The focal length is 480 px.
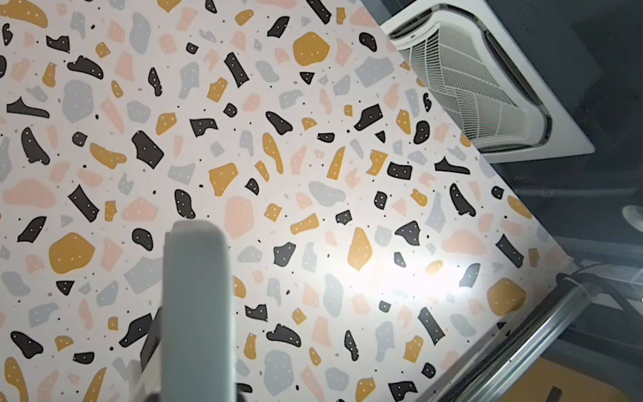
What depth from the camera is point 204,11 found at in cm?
74.5

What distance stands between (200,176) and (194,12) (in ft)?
0.822

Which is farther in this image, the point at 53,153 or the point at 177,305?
the point at 53,153

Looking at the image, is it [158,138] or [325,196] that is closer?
[158,138]

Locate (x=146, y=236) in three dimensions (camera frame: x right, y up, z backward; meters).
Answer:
(-0.270, -0.054, -0.709)

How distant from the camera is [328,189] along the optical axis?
2.744 ft

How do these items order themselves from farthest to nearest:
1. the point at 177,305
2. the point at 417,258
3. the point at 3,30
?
1. the point at 417,258
2. the point at 3,30
3. the point at 177,305

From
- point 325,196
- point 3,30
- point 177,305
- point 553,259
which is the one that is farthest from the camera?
point 553,259

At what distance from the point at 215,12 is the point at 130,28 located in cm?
14.4

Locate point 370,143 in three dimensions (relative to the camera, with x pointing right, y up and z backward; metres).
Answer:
(0.074, 0.093, -0.871)

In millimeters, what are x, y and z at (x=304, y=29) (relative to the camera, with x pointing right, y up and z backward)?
(-33, 273, -824)

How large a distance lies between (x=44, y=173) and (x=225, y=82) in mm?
318

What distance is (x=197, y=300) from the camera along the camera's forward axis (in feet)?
0.246

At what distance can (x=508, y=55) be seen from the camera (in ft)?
8.047

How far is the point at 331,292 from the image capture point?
827mm

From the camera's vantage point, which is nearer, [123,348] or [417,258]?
[123,348]

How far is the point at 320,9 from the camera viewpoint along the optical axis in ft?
2.742

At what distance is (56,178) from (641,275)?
2.760 ft

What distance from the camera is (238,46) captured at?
0.773 meters

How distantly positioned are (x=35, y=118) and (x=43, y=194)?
108 millimetres

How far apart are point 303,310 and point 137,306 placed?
0.265 m

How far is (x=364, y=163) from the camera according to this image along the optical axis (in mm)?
864

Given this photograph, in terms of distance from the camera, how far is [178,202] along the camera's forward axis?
731mm
